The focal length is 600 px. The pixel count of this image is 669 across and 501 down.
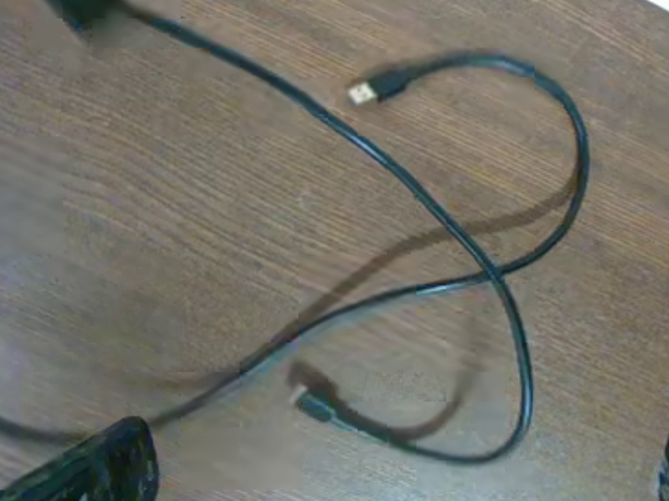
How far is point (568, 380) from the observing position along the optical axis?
336 millimetres

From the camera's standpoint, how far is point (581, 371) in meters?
0.336

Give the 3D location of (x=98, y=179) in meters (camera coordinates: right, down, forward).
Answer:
(-0.125, -0.039, 0.339)

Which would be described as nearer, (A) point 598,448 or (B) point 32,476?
(B) point 32,476

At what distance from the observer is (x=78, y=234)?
338mm

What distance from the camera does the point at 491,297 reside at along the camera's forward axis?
33.7cm

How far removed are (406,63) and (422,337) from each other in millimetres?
158

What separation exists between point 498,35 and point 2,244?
297 mm

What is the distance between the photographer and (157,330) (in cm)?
33.6

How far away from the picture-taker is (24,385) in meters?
0.335

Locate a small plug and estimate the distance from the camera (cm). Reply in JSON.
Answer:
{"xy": [316, 402], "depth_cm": 33.5}

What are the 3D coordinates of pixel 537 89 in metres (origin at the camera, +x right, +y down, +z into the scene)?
(0.121, -0.096, 0.341)

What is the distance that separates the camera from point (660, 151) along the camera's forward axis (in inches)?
13.39

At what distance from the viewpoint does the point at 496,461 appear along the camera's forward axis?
33.5cm

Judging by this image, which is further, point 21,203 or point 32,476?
point 21,203

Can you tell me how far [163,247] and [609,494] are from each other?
0.290 metres

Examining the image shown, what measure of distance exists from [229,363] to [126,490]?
0.810 ft
